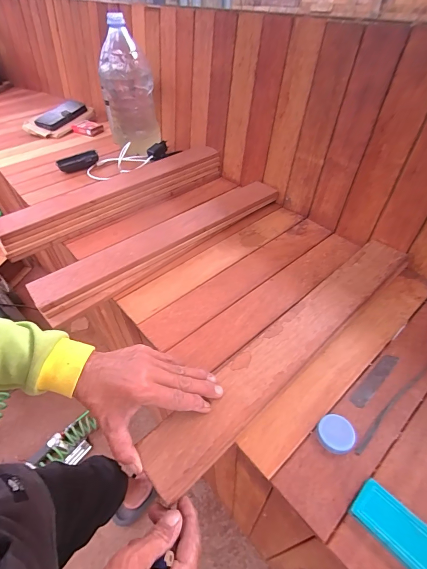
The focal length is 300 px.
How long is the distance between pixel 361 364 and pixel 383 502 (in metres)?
0.158

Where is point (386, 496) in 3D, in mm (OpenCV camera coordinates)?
(167, 205, 295)

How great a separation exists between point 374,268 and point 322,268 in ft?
0.261

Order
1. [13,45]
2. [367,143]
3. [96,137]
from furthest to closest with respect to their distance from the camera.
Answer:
[13,45]
[96,137]
[367,143]

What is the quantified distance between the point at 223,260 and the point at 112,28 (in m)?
0.628

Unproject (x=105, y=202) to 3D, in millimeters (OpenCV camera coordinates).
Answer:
(-226, -172, 636)

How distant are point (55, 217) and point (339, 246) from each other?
54.3 cm

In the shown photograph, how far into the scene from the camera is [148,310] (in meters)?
0.484

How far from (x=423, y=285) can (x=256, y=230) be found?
1.001 ft

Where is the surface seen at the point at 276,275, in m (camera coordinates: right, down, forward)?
(0.109, -0.016, 0.528)

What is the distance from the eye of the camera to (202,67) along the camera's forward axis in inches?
27.58

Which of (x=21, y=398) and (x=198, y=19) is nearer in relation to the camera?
(x=198, y=19)

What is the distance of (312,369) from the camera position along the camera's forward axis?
0.404 metres

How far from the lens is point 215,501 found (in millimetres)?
997

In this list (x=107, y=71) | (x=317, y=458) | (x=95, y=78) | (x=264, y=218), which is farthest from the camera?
(x=95, y=78)

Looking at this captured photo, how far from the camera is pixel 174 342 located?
1.445ft

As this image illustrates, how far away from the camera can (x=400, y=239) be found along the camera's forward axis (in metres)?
0.523

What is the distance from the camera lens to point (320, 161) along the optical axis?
56.9 cm

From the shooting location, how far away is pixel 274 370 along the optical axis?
0.378 meters

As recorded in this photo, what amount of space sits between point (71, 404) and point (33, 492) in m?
0.979

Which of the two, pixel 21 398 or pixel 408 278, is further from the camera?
pixel 21 398

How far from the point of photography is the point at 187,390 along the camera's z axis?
13.16 inches

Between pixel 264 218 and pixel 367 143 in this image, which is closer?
pixel 367 143
